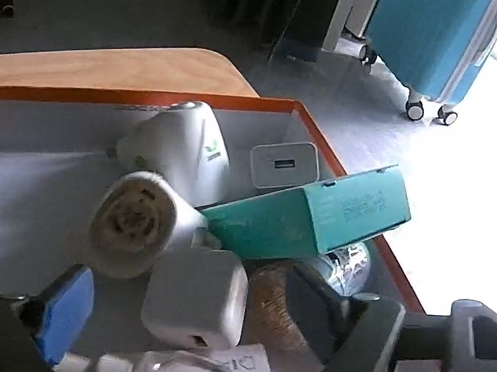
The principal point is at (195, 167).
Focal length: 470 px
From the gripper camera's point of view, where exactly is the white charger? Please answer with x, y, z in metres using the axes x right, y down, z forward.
(0.002, 0.055, 0.195)

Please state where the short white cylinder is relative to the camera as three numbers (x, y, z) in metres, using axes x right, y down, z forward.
(-0.027, 0.026, 0.219)

